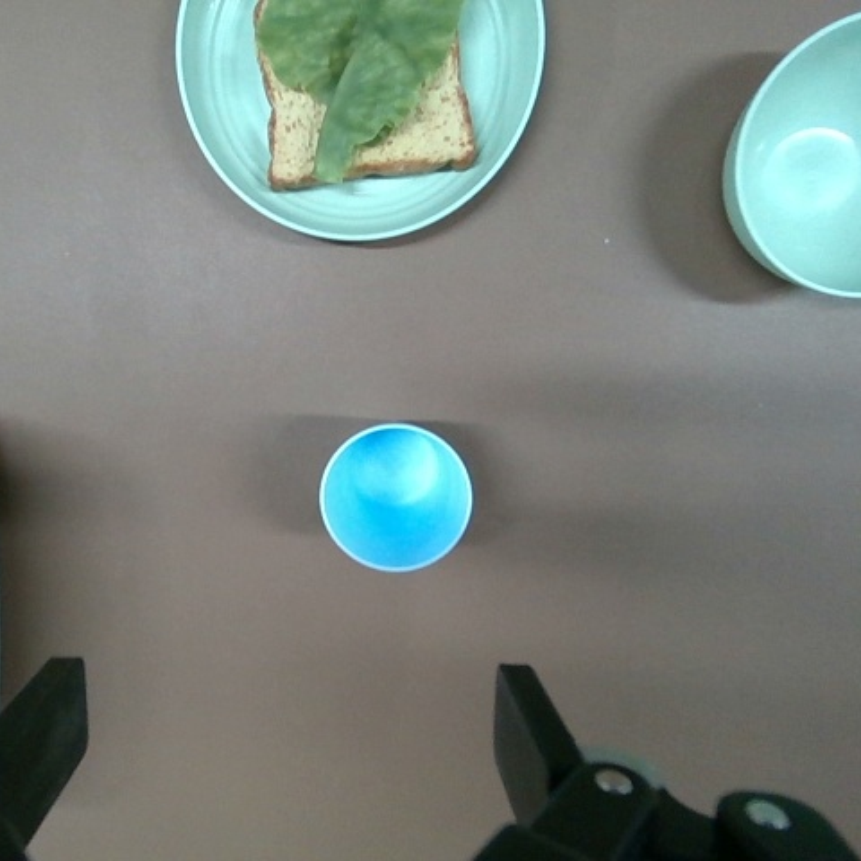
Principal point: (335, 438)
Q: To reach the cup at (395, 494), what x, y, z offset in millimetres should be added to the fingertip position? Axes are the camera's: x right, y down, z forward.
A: (48, -27, 271)
